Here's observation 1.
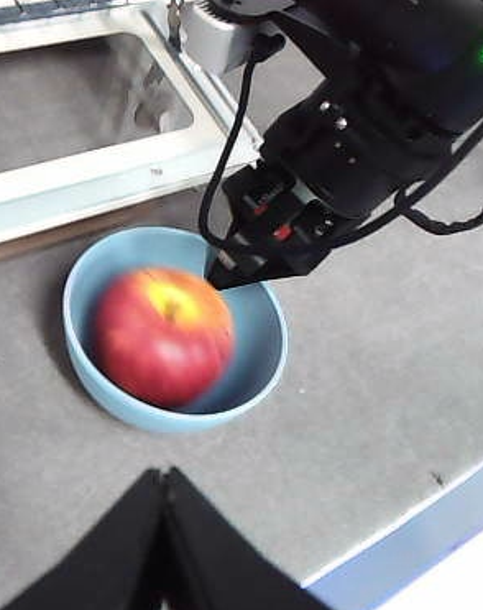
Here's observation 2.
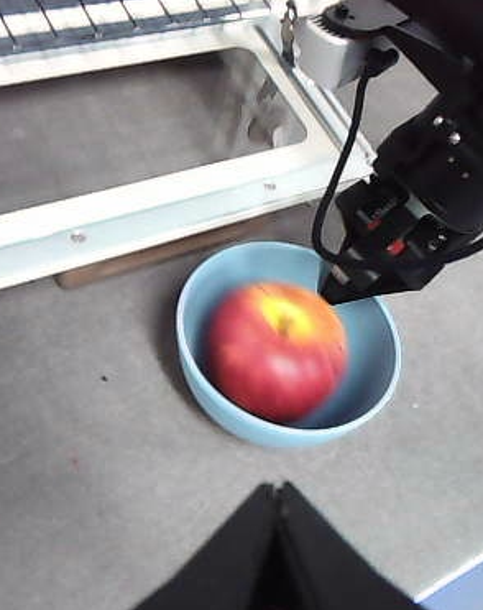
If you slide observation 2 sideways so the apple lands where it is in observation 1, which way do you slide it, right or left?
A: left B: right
A
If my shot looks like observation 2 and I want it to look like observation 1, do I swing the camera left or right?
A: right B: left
A
